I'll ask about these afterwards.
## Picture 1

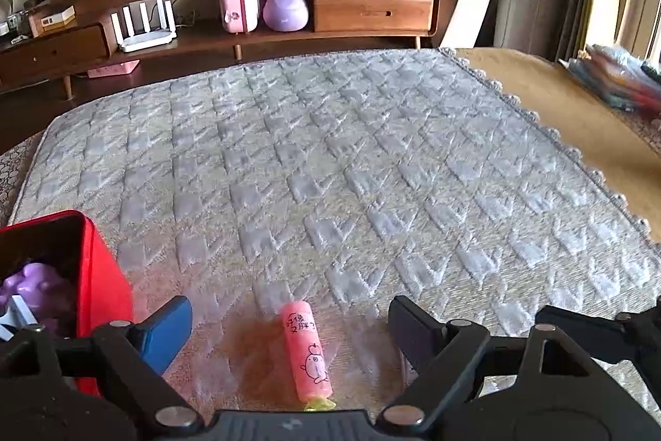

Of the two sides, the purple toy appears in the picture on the left.
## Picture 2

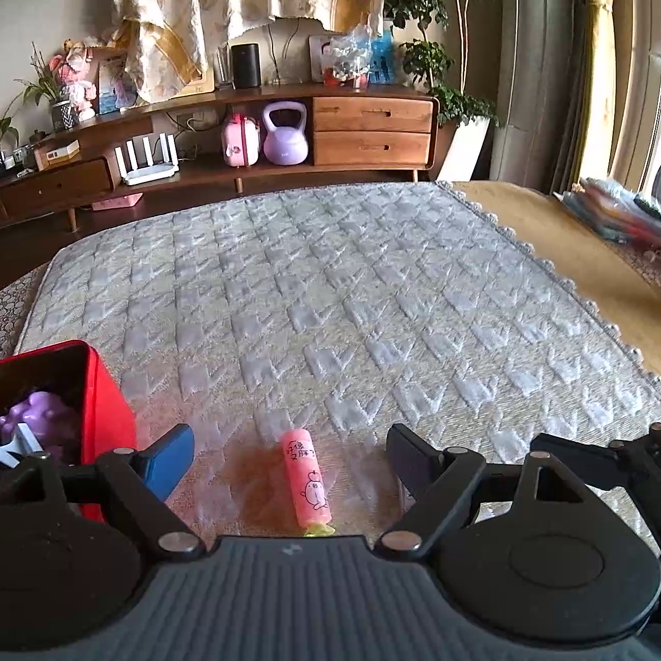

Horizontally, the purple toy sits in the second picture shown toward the left.
